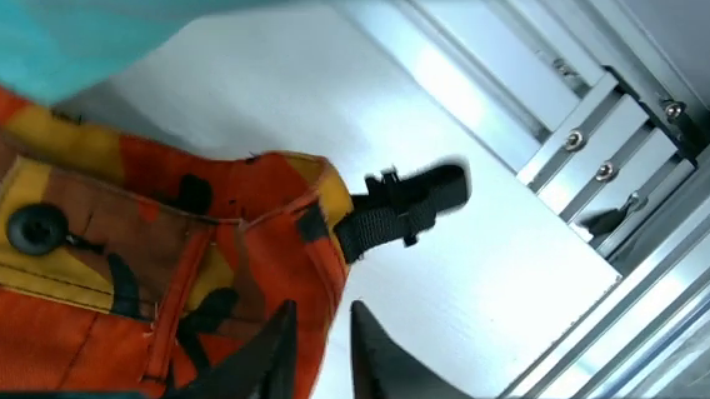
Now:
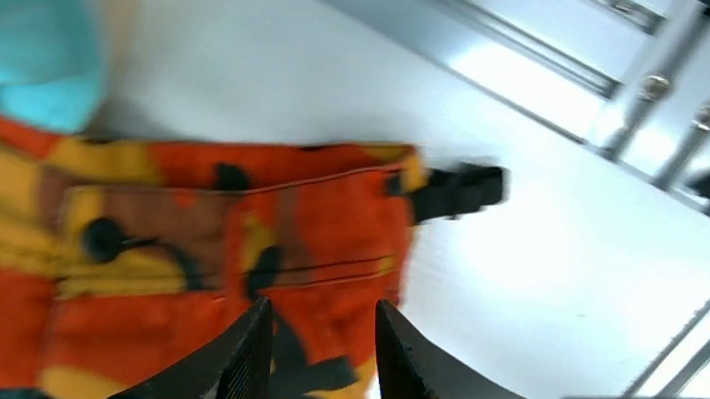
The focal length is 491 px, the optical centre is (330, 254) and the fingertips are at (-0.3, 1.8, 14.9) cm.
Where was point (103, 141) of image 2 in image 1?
[69, 121]
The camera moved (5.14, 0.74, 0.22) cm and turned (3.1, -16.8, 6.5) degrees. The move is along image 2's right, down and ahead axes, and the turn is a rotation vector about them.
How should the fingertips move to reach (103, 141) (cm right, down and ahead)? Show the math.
Match in image 1: (69, 121)
Lens distortion: small
With the camera's turn undone = (69, 121) rotated by (-3.1, 16.8, -6.5) degrees = (224, 181)
Disparity in x = 224 − 103 = 121 px
Pixels from centre = 224 − 330 = -106 px
Depth = (focal length × move right − pixels from centre × move ahead) ÷ disparity = (491 × 5.14 − (-106) × 0.22) ÷ 121 = (2523.74 − (-23.32)) ÷ 121 = 2547.06 ÷ 121 = 21.1 cm
Right of the camera = (x − centre x) × depth ÷ focal length = (103 − 330) × 21.1 ÷ 491 = -9.8 cm
Down from the camera = (y − centre y) × depth ÷ focal length = (141 − 254) × 21.1 ÷ 491 = -4.9 cm
From the fingertips = (right, down, depth) − fingertips = (-9.8, -4.9, 21.1) − (-0.3, 1.8, 14.9) = (-9.5, -6.7, 6.2) cm
Between the fingers? no
